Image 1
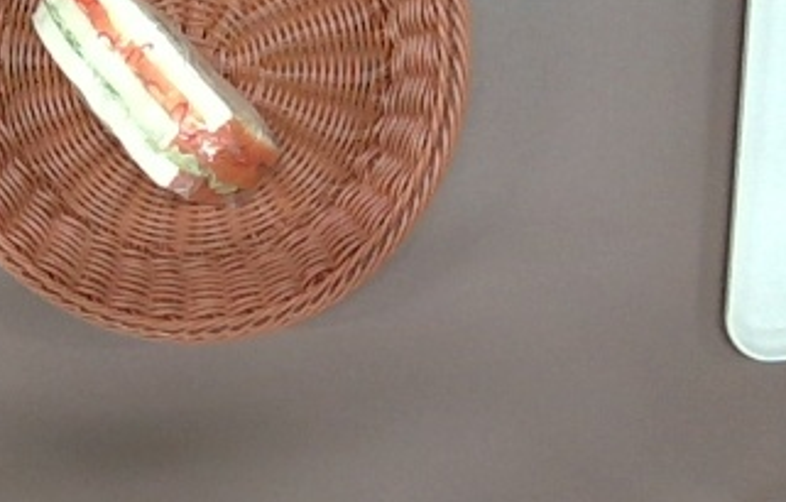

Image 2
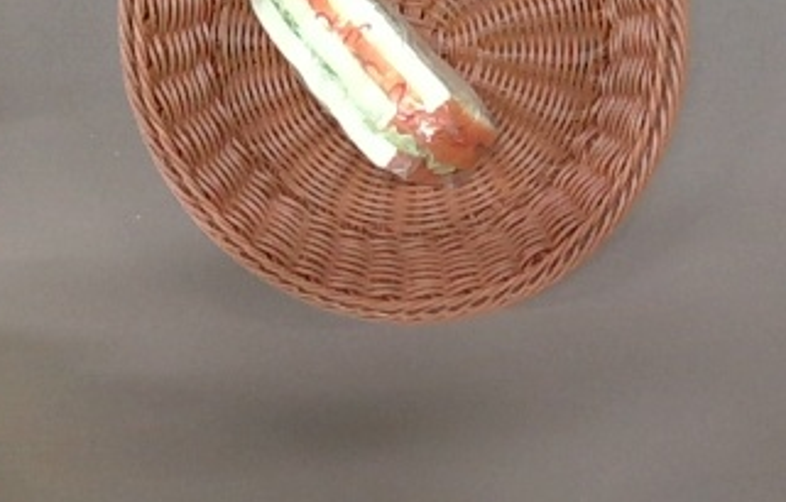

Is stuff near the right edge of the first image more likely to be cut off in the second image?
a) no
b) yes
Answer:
b)
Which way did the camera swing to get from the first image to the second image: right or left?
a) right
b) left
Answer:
b)
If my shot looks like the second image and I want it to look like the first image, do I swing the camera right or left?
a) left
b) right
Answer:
b)
